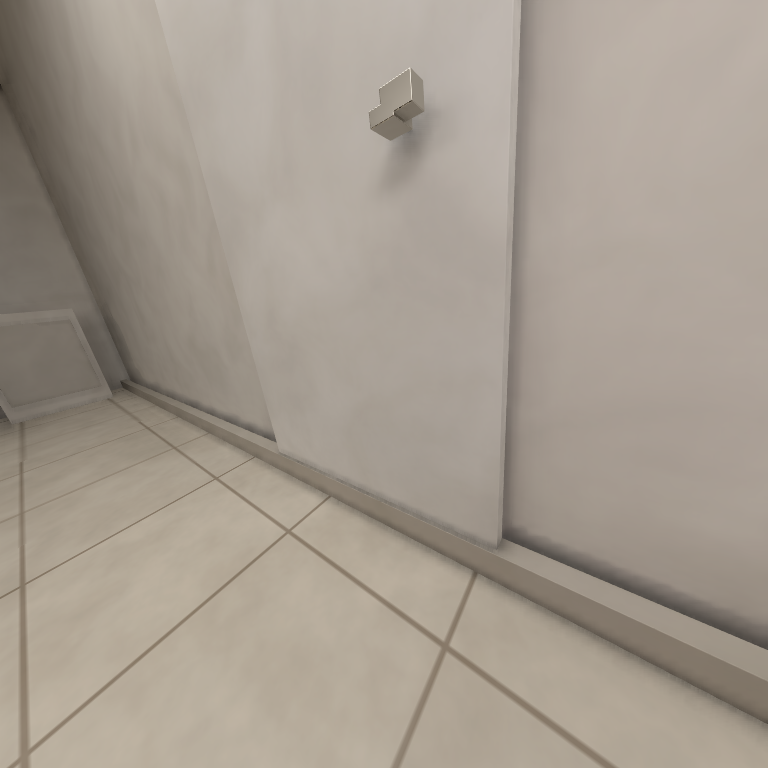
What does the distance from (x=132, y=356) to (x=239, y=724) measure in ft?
11.567

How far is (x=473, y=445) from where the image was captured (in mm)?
646

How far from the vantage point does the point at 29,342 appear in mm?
2493

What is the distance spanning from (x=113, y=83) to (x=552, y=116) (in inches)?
78.51

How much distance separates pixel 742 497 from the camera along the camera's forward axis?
0.462 meters

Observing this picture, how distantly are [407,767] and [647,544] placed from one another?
0.613 metres

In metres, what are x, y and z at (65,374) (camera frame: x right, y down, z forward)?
(-3.152, -0.094, 2.685)

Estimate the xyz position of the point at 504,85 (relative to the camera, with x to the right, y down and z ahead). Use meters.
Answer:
(0.182, -0.450, 0.409)

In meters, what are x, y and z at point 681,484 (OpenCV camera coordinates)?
(0.554, 0.187, 0.505)

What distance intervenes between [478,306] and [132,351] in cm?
364.0

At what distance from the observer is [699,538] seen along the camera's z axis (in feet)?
1.690

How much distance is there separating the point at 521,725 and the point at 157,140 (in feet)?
7.299

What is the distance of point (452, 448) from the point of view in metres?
0.685

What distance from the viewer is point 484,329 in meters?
0.543

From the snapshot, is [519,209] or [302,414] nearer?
[519,209]

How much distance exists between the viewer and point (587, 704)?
1.661 feet

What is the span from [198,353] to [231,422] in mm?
488

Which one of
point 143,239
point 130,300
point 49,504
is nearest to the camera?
point 49,504

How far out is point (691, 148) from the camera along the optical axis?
14.90 inches

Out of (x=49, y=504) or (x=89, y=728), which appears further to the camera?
(x=49, y=504)

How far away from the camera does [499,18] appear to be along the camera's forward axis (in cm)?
38.9

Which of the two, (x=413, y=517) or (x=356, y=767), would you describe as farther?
(x=413, y=517)

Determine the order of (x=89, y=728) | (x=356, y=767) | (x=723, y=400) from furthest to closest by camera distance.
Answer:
(x=89, y=728)
(x=356, y=767)
(x=723, y=400)
